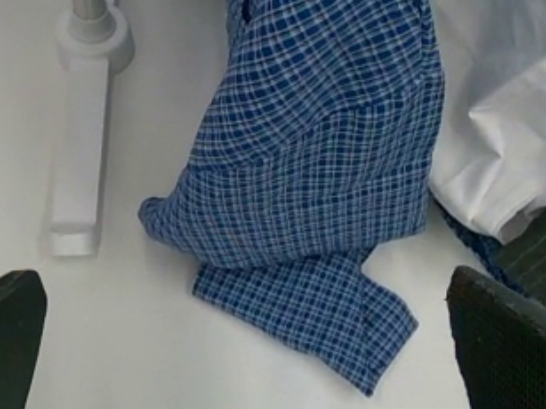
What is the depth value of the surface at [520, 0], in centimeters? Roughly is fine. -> 36cm.
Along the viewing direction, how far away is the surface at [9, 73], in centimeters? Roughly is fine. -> 52cm.
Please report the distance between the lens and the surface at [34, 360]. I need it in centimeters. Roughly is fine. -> 14cm.
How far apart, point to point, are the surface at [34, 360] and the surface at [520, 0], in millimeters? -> 314mm.
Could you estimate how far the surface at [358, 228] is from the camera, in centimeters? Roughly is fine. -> 37cm.
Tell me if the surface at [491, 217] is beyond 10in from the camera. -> Yep.
